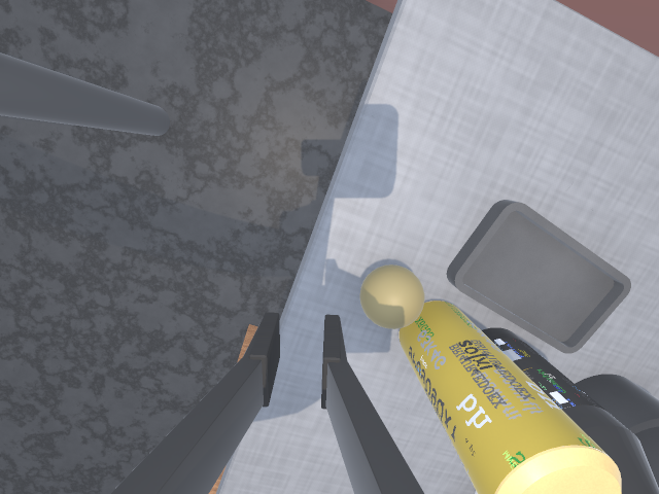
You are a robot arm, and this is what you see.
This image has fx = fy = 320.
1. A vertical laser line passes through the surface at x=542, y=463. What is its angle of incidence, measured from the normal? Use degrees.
45
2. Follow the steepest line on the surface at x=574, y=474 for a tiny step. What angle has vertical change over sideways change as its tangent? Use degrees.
0
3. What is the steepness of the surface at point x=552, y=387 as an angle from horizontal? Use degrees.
90
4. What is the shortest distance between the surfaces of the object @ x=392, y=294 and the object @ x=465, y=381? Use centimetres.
0.8
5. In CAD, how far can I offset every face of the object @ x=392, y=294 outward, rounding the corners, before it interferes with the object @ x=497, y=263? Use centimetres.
2.7
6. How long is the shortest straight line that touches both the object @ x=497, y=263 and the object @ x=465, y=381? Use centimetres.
1.2
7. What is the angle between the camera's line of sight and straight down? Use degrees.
17
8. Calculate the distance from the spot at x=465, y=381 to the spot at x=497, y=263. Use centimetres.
10.5
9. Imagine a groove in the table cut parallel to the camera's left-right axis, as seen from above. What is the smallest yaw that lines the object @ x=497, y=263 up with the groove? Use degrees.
32
